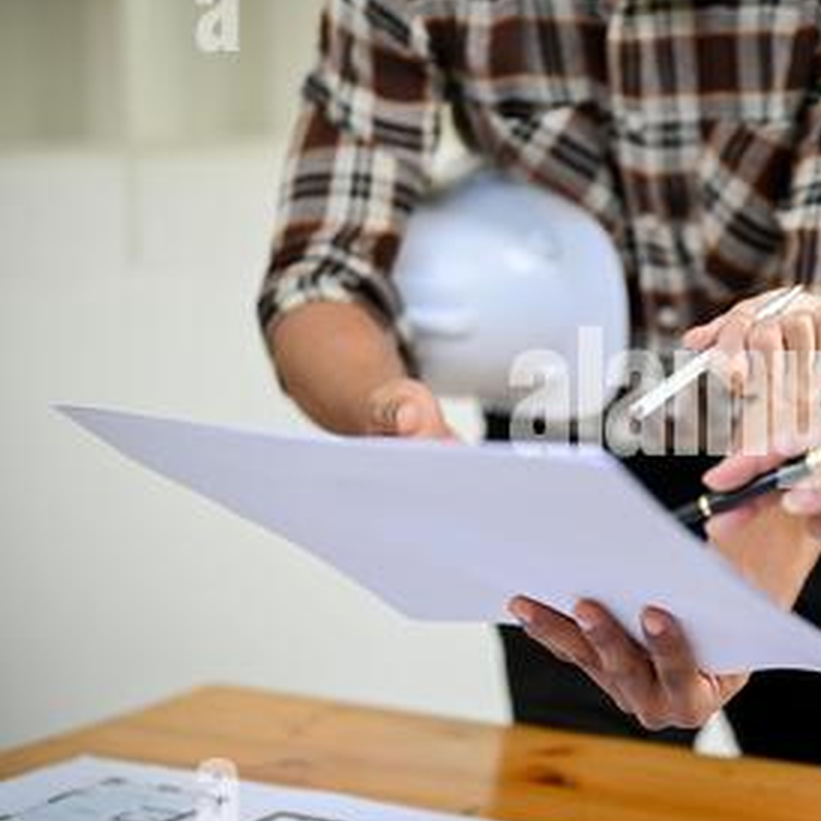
Range to the white hard hat seen at (513, 295)? Round it. Roughly 1.9 meters
Depth reading at the black pen seen at (804, 468)? Round it. Roughly 1.4 meters
